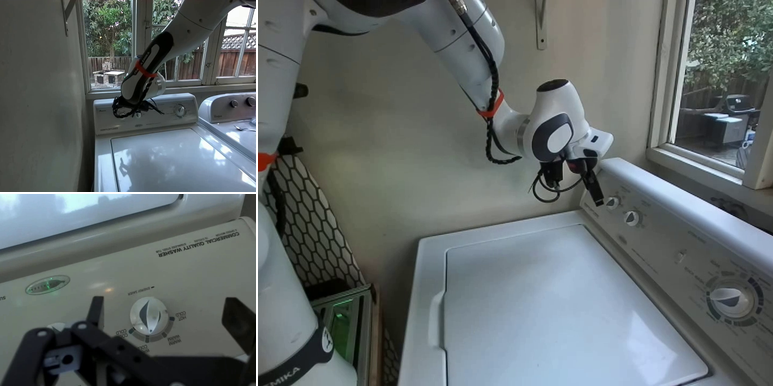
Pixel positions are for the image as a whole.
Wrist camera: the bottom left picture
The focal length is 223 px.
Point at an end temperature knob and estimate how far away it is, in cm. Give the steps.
Pixel: (149, 316)
Opposite edges: (130, 320), (167, 311)
Size in the image = sqrt((167 - 130)^2 + (320 - 311)^2) = 38 px
Actual size ≈ 3.9 cm
Distance from the camera = focal length * actual size / size in the image = 223 * 3.9 / 38 = 22.9 cm
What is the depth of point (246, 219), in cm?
27.0
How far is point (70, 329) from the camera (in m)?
0.112
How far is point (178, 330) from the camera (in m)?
0.233
